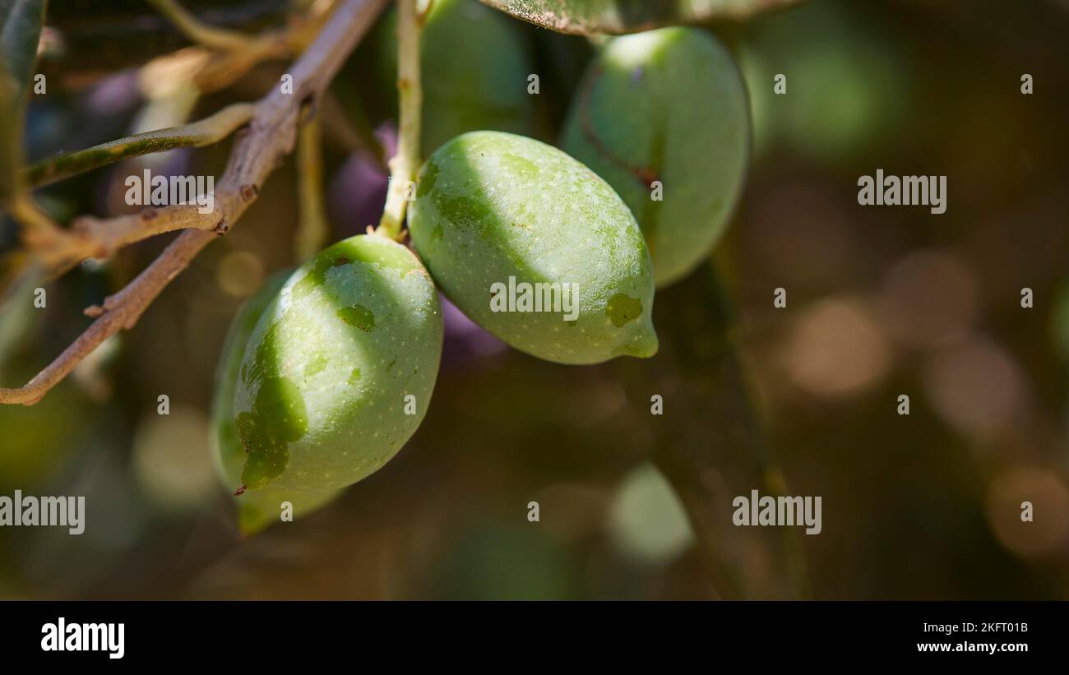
Operator: How far is the olive stem at (x=140, y=145) from the surface at (x=930, y=389)?
(A) 14 centimetres
(B) 27 centimetres
Robot: A
Operator: Let me know the depth of the fruit stalk at (x=310, y=193).
(A) 15 centimetres
(B) 31 centimetres
(C) 7 centimetres
(D) 62 centimetres
Robot: A
Operator: In the actual world, the green olive at (x=227, y=428) is how far from the fruit stalk at (x=310, y=193)?
(A) 5 centimetres
(B) 3 centimetres
Robot: B
Operator: Checking: how far is the green olive at (x=227, y=428) from my camera right now?
(A) 51 centimetres
(B) 33 centimetres
(C) 21 centimetres
(D) 13 centimetres
Robot: D
Operator: Estimate the real-world distance between the surface at (x=621, y=580) and the surface at (x=809, y=302).
(A) 2 centimetres
(B) 5 centimetres
Robot: B
Operator: Give the depth of the olive stem at (x=140, y=145) relative to the camera.
(A) 22 centimetres
(B) 12 centimetres
(C) 6 centimetres
(D) 44 centimetres
Robot: B
